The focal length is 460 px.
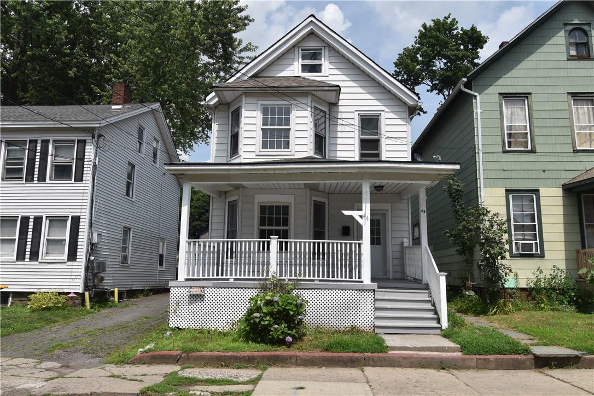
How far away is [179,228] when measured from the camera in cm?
2956

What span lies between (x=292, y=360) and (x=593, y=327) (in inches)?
257

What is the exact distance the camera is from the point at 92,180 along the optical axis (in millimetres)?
15656

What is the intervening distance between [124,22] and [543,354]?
29.7 metres

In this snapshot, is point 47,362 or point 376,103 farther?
point 376,103

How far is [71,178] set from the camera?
15656mm

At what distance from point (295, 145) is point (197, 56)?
17.5 m

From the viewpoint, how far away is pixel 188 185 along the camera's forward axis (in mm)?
10914

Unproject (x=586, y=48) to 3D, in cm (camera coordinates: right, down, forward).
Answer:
(876, -453, 1386)

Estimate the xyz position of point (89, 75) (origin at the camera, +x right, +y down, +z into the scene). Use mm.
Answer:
(-13386, -7883, 29547)

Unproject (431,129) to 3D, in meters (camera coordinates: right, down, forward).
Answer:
(5.42, -2.74, 18.41)

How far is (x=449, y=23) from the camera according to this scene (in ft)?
90.5

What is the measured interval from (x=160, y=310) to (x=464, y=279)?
9426mm

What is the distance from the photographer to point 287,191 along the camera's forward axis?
1276 cm

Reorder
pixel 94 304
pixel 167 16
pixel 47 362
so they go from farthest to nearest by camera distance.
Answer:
pixel 167 16
pixel 94 304
pixel 47 362

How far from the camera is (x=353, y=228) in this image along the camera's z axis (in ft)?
43.1

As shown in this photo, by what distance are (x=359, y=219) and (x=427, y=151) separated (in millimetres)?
10515

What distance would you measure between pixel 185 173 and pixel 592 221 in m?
11.3

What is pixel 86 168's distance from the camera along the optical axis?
15633 mm

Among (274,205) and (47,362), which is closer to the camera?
(47,362)

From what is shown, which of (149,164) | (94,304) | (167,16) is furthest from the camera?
(167,16)

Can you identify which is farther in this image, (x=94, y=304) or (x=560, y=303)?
(x=94, y=304)

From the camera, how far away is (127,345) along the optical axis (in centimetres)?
954
